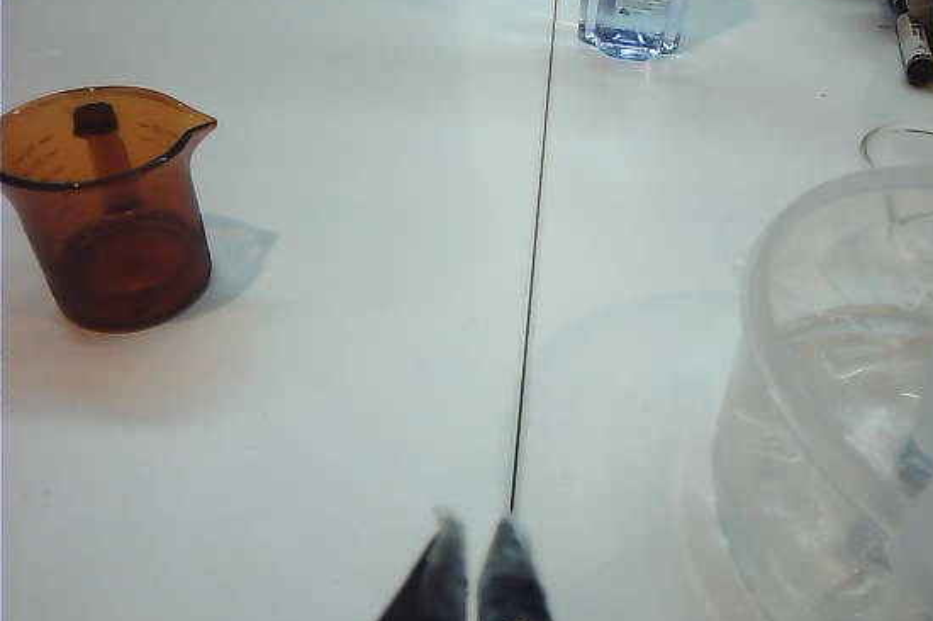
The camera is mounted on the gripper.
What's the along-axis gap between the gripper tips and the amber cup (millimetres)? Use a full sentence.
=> The forward offset of the amber cup from the gripper's fingertips along the tool axis is 132 millimeters.
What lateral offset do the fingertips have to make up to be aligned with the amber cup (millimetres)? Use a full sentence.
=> Laterally, the amber cup lies away from the gripper tips by 125 millimeters left.
